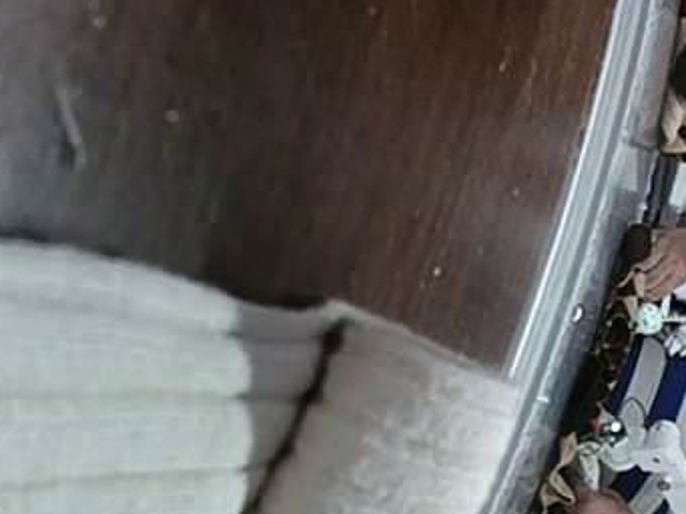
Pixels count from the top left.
Given the surface at (658, 488) and the surface at (384, 504), the farther one from the lens is the surface at (658, 488).
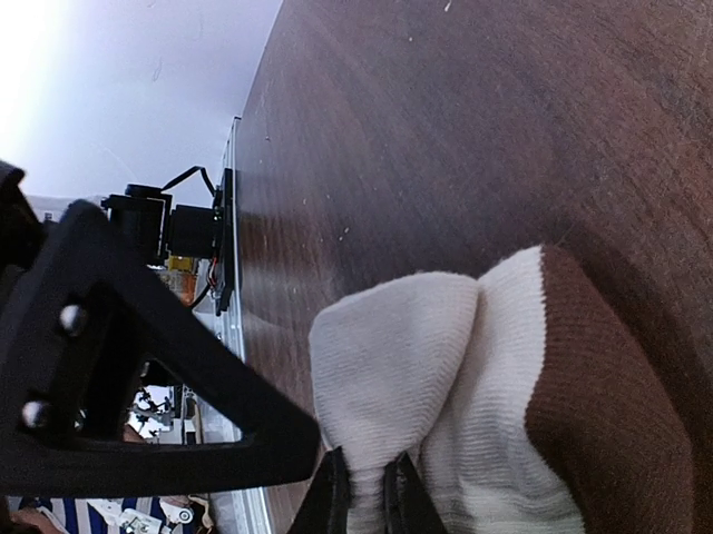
Given the surface at (578, 53) and the surface at (379, 195), the farther one from the lens is the surface at (379, 195).
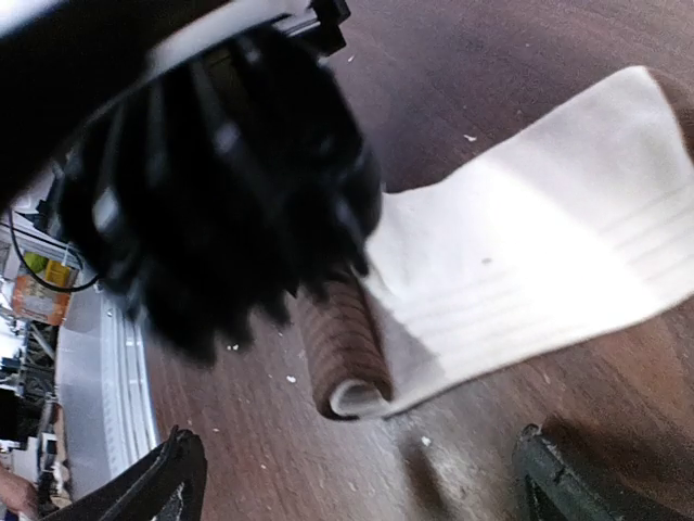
Given the surface at (582, 100) and the surface at (618, 383), the farther one from the lens is the surface at (582, 100).
